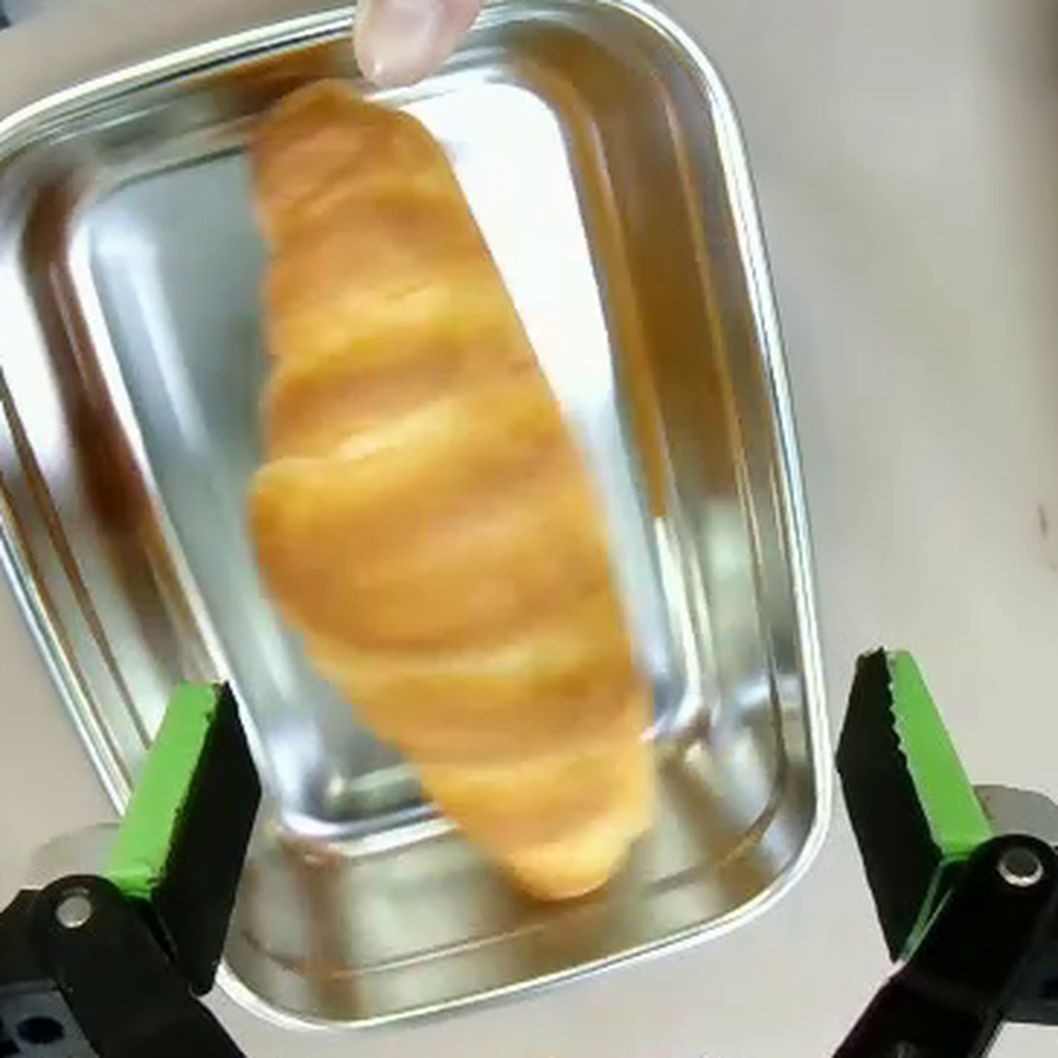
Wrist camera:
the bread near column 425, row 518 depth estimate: 15.0 cm
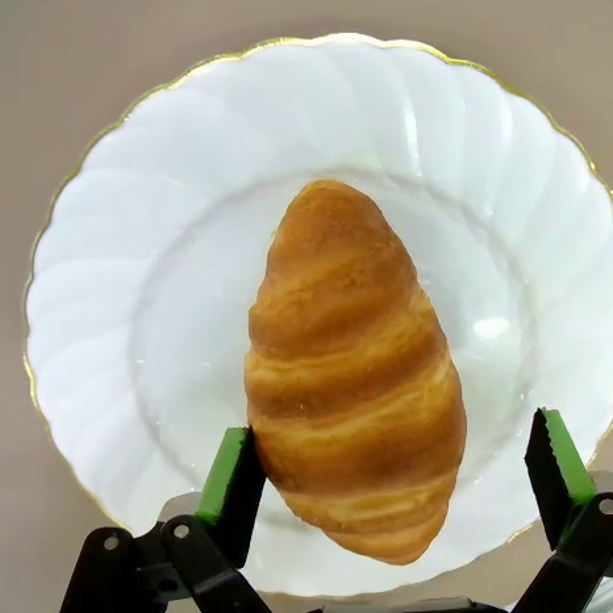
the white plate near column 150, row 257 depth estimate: 13.7 cm
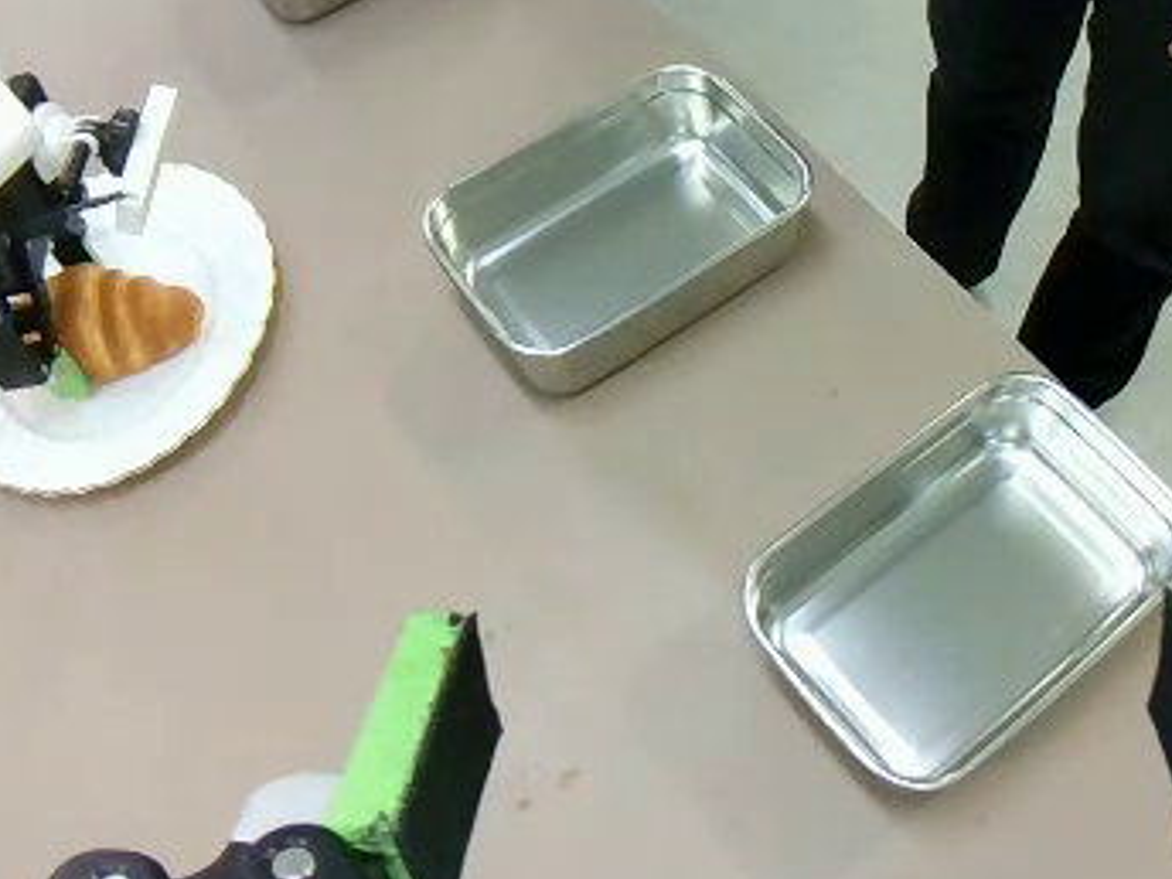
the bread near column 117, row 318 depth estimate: 61.3 cm
